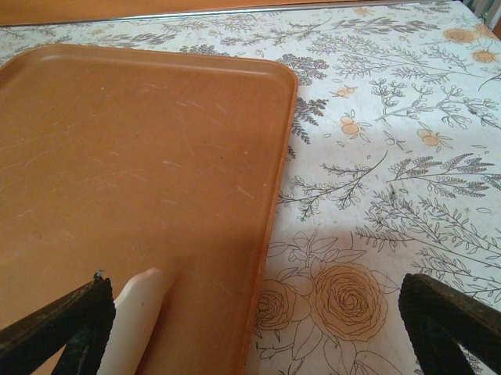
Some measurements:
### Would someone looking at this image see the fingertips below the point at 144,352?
No.

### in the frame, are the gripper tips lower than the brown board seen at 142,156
Yes.

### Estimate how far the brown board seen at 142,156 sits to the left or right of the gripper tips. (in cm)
From here, 8.0 cm left.

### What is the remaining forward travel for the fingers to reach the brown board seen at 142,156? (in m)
Around 0.132 m forward.

